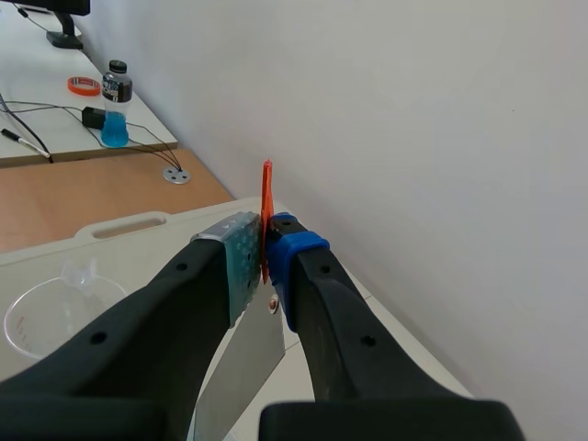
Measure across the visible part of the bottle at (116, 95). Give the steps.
Real size ≈ 22.6 cm
Opposite edges: (116, 147), (117, 61)
Size in pixels = √((117 − 116)² + (147 − 61)²) = 86 px
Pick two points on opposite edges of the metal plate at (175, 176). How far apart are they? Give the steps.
Real size ≈ 7.5 cm
Opposite edges: (162, 173), (190, 179)
Size in pixels = √((190 − 162)² + (179 − 173)²) = 29 px
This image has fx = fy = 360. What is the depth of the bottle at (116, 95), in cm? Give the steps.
Depth = focal length × real size / size in pixels = 360 × 22.6 / 86 = 94.6 cm
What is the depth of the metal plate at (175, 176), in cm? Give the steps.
Depth = focal length × real size / size in pixels = 360 × 7.5 / 29 = 93.1 cm
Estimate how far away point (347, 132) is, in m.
0.694
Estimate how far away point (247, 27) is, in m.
0.812
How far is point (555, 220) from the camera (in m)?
0.487
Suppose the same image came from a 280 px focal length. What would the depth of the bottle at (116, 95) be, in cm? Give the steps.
Depth = focal length × real size / size in pixels = 280 × 22.6 / 86 = 73.6 cm
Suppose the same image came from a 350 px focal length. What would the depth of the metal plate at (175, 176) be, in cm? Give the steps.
Depth = focal length × real size / size in pixels = 350 × 7.5 / 29 = 90.5 cm
